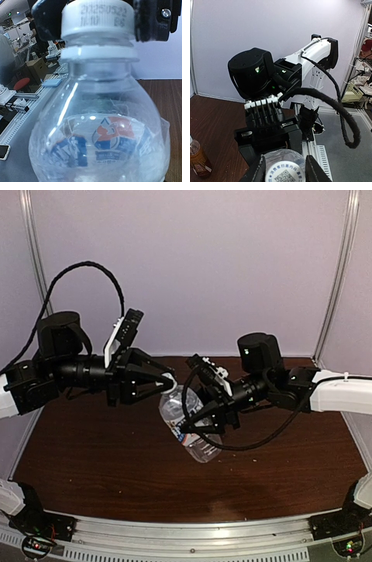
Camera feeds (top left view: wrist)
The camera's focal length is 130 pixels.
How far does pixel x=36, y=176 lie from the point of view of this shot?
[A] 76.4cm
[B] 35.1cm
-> B
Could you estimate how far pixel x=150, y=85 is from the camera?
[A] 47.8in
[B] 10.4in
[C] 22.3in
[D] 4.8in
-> C
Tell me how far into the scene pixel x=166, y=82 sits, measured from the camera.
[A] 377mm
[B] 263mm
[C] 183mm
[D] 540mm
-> D
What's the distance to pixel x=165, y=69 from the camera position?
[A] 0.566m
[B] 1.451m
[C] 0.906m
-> A
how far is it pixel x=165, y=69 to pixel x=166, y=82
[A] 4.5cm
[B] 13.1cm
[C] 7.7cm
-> C
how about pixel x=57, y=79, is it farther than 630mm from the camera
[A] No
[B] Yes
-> B
